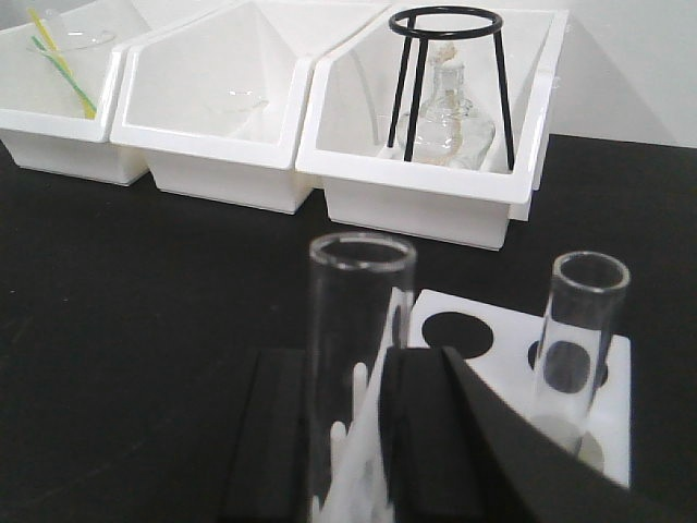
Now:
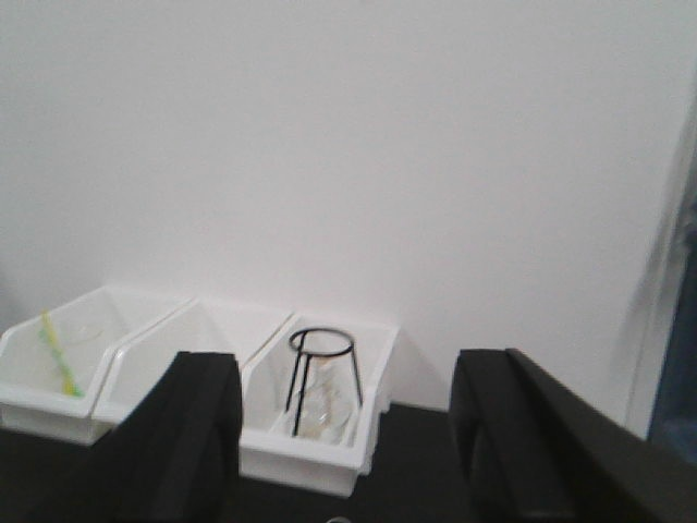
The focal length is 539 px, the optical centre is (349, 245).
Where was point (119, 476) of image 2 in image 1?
on the gripper
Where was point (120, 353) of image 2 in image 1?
[133, 55]
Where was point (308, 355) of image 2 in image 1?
[423, 40]
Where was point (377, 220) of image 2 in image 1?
out of view
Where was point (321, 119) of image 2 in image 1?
out of view
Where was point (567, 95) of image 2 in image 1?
out of view
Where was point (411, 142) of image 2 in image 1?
out of view
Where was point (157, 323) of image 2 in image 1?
[188, 24]
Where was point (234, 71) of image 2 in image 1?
out of view
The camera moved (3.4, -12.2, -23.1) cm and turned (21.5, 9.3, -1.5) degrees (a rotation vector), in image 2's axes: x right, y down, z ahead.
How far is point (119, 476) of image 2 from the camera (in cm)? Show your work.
Match in image 1: it moves with the camera, so can't triangulate
Depth by eye: about 7.5 cm
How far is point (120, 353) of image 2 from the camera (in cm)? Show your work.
Match in image 1: (133, 55)
Lens distortion: small
Corrected for the turn = (133, 55) rotated by (-21.5, -9.3, 1.5) degrees = (43, 252)
Disparity in y = 252 - 353 = -101 px
Pixels from centre = 252 - 245 = 7 px
Depth = (focal length * move down - pixels from centre * move ahead) / disparity = (539 * (-12.2) - 7 * (-23.1)) / (-101) = (-6575.8 - (-161.7)) / (-101) = -6414.1 / (-101) = 63.5 cm
